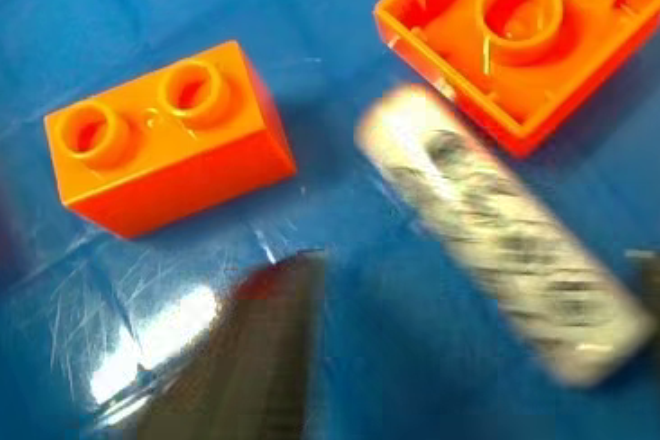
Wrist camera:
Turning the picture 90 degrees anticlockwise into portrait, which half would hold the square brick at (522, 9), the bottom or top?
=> top
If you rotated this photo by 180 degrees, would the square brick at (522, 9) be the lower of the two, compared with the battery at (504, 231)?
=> yes
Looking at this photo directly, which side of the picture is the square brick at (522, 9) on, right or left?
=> right
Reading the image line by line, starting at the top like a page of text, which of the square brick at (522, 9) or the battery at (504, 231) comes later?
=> the battery
